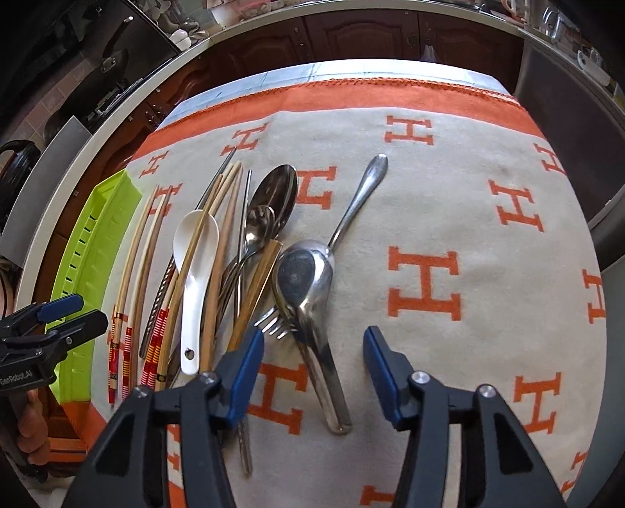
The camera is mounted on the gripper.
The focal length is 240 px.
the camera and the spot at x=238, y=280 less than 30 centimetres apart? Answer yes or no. yes
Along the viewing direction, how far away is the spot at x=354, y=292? 13.9 centimetres
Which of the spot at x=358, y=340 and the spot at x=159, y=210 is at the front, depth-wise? the spot at x=358, y=340
